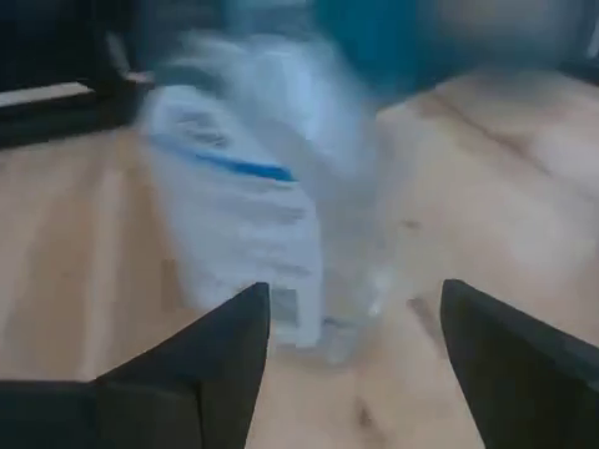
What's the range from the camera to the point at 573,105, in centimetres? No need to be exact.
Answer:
Approximately 42 cm
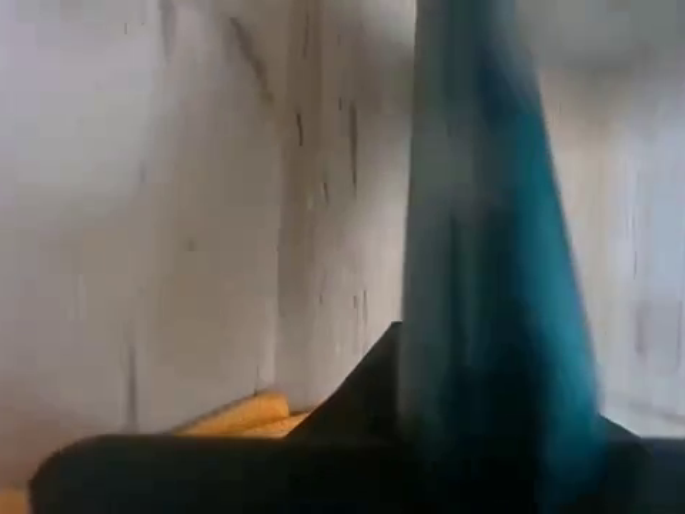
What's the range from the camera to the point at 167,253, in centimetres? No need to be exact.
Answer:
Approximately 15 cm
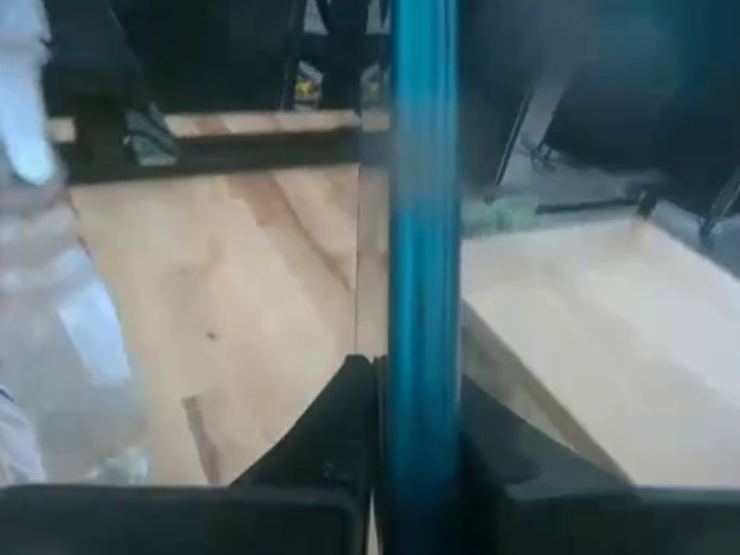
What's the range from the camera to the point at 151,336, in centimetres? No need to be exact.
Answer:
Approximately 41 cm
